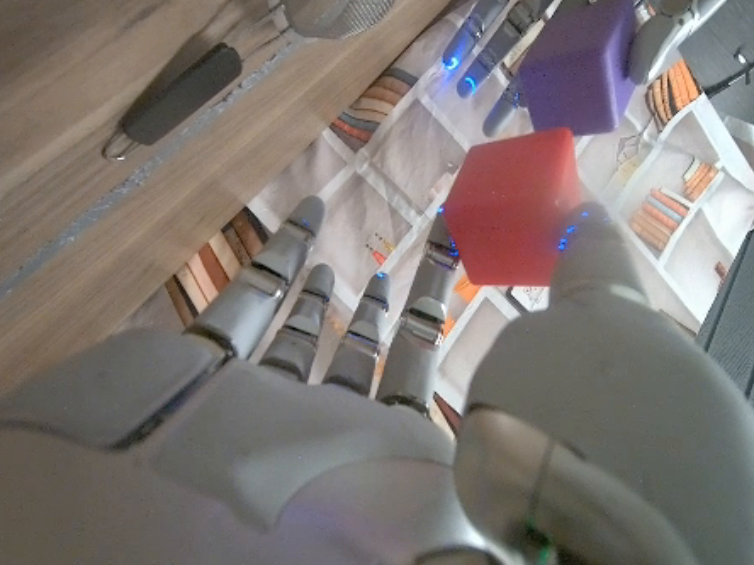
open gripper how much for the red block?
About 0.041m.
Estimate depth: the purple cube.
About 0.166m.
